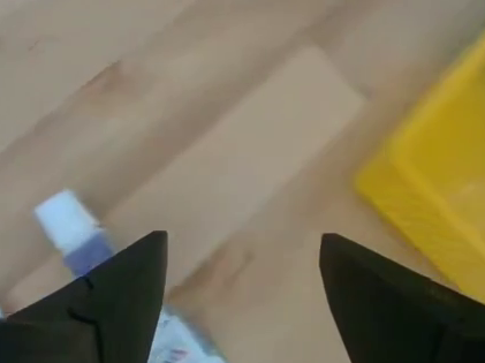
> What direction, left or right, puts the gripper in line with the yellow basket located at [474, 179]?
right
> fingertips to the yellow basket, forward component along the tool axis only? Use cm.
7.5
